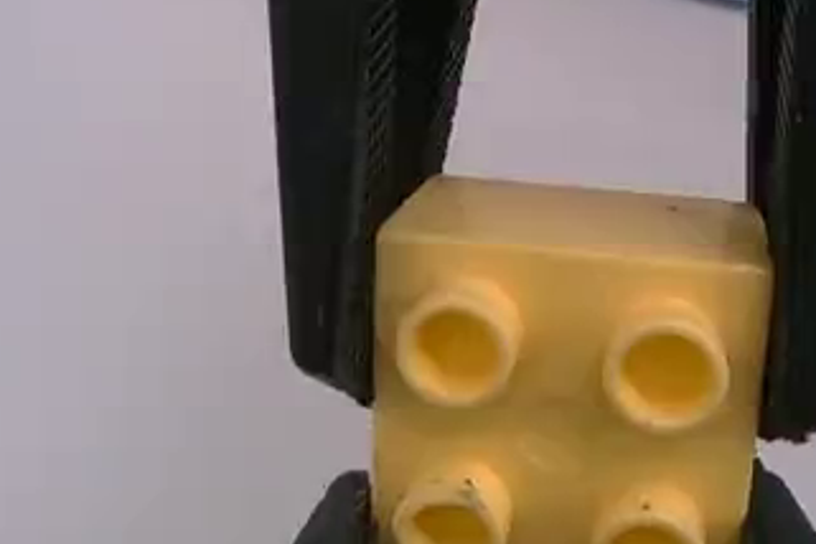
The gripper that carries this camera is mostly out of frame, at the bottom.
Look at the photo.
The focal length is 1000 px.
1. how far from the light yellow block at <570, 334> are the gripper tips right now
About 0.030m.
